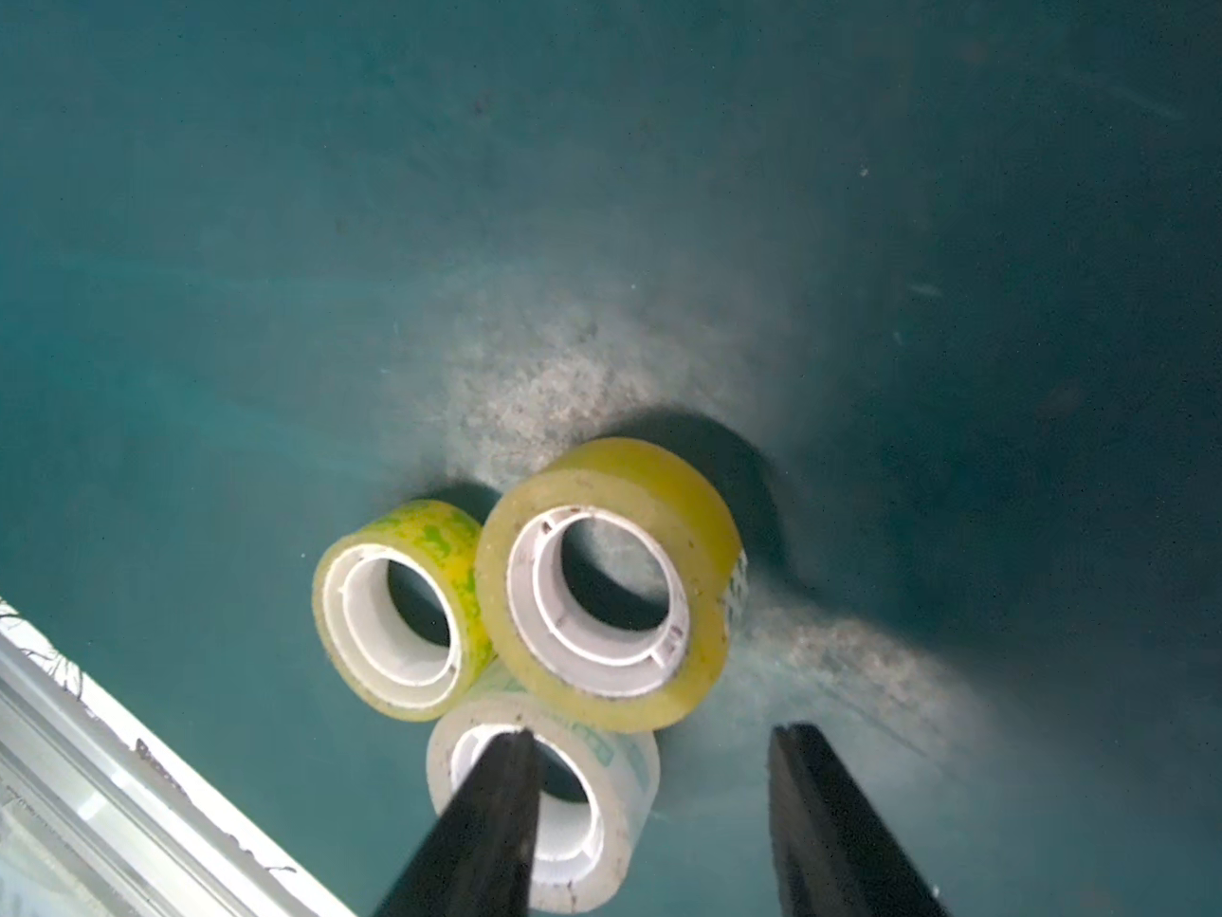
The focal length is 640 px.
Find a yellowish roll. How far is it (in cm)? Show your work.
Location: (617, 678)
Endpoints: (567, 715), (650, 444)
Size in the image = sqrt((650 - 567)^2 + (715 - 444)^2) = 283 px
True size ≈ 5.1 cm
Distance from the camera = focal length * true size / size in the image = 640 * 5.1 / 283 = 11.5 cm
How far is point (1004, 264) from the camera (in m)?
0.097
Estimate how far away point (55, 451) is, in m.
0.186
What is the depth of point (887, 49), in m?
0.097
